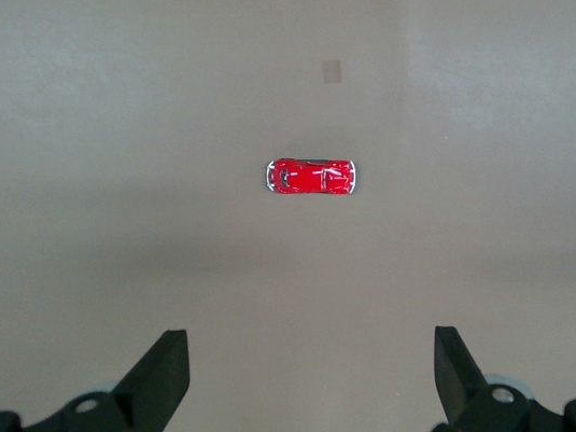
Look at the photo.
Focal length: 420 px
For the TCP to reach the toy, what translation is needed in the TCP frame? The fingertips need to go 0.03 m left, 0.03 m up and 0.38 m forward.
